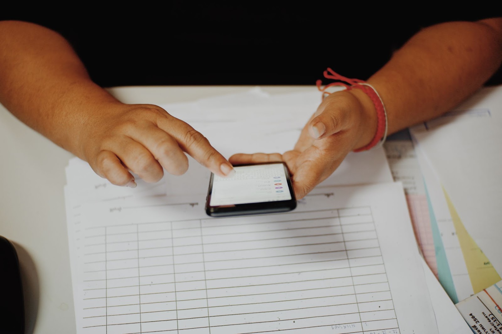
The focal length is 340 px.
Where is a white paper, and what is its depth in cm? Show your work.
Position in the image: (253, 266)
Opposite edges: (82, 268), (419, 266)
Size in pixels = sqrt((419 - 82)^2 + (268 - 266)^2) = 337 px
Physical size ≈ 29.4 cm
Depth = focal length * physical size / size in pixels = 340 * 29.4 / 337 = 29.7 cm
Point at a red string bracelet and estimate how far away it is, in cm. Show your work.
Position in the image: (372, 96)
Opposite edges: (330, 68), (386, 137)
Size in pixels = sqrt((386 - 330)^2 + (137 - 68)^2) = 89 px
Physical size ≈ 9.0 cm
Depth = focal length * physical size / size in pixels = 340 * 9.0 / 89 = 34.4 cm
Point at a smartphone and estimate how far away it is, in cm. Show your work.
Position in the image: (251, 191)
Opposite edges: (205, 199), (291, 185)
Size in pixels = sqrt((291 - 205)^2 + (199 - 185)^2) = 87 px
Physical size ≈ 6.6 cm
Depth = focal length * physical size / size in pixels = 340 * 6.6 / 87 = 25.8 cm
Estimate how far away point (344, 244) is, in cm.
31.0
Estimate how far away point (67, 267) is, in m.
0.299
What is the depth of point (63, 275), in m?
0.296
